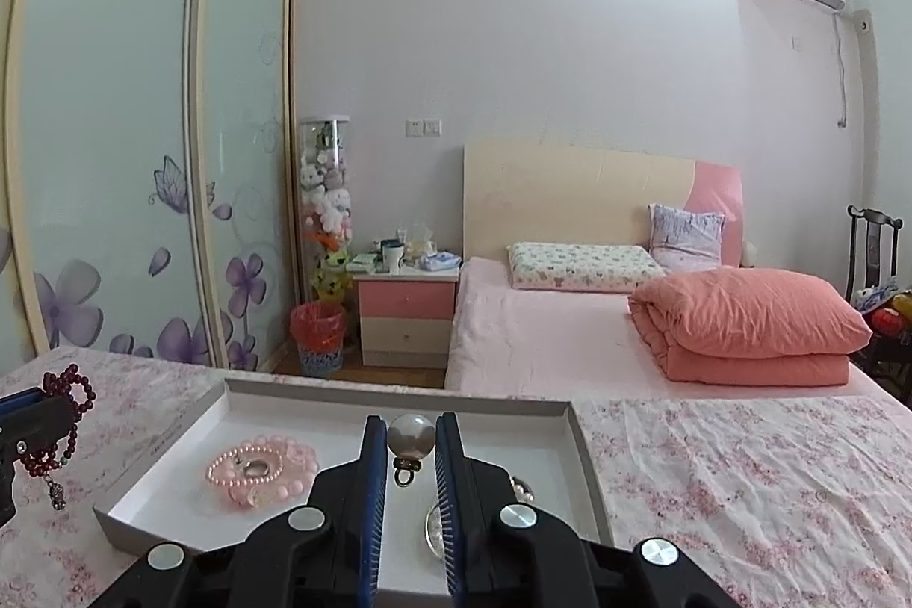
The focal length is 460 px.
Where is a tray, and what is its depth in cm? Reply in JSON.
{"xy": [160, 500], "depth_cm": 29.5}
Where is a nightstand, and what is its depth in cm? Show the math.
Pixel: (405, 311)
Edge pixels: (403, 366), (406, 266)
Size in the image = sqrt((406 - 403)**2 + (366 - 266)**2) = 100 px
Actual size ~ 46.5 cm
Distance = focal length * actual size / size in the image = 460 * 46.5 / 100 = 213.9 cm
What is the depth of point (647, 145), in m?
1.99
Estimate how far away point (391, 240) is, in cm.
225.1
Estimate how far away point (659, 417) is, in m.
0.40
